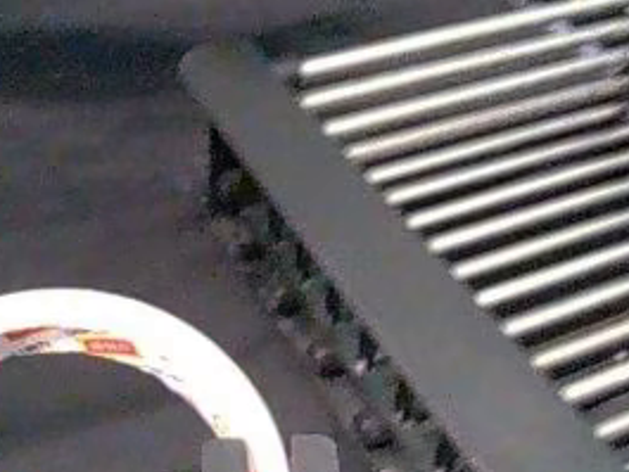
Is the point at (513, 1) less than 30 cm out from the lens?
no
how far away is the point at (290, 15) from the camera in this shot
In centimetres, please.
52.7 cm
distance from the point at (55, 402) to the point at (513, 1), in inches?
14.5 in
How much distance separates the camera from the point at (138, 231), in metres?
0.379 m
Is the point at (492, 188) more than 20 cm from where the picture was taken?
yes
